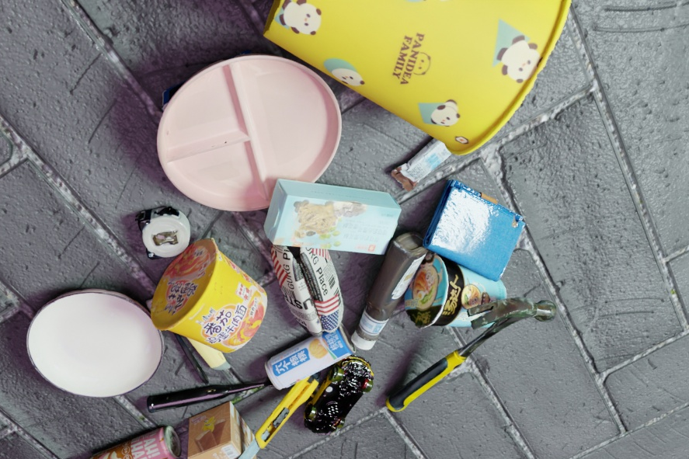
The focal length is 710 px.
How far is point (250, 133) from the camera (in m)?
0.868
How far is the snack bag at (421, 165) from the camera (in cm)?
95.8
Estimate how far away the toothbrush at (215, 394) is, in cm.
113.2
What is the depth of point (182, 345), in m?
1.071
